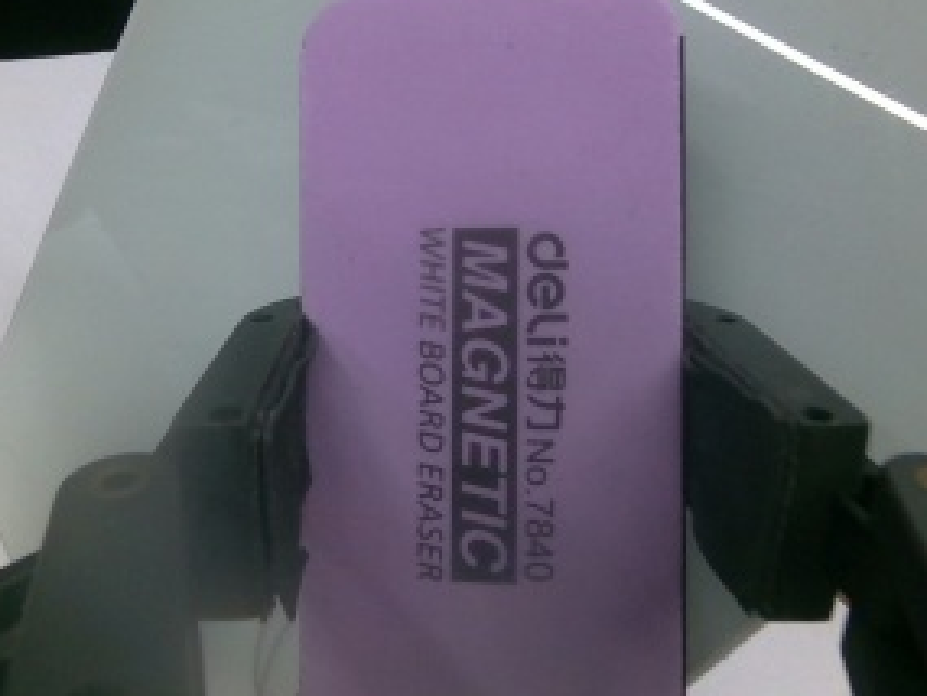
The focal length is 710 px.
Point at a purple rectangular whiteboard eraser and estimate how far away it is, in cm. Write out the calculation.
Pixel: (492, 92)
Edges: (320, 338), (678, 338)
Span in pixels = 678 − 320 = 358 px
Real span ≈ 4.3 cm
Depth = focal length × real span / span in pixels = 710 × 4.3 / 358 = 8.5 cm
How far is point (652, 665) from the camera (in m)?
0.082
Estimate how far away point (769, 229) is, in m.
0.109
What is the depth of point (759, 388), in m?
0.073
